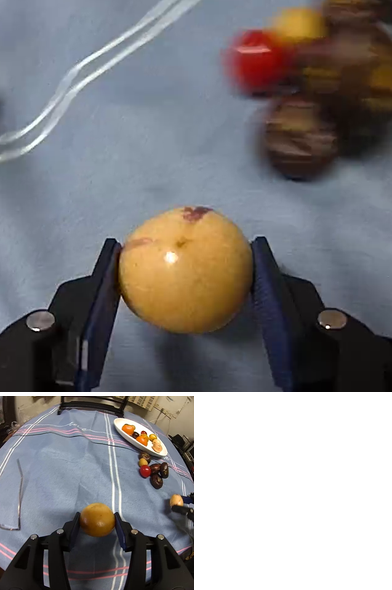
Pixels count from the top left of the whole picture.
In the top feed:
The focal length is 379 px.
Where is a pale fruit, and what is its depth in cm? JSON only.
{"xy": [186, 268], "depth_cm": 10.0}
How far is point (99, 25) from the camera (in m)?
0.243
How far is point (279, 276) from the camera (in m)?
0.096
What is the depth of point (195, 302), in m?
0.099
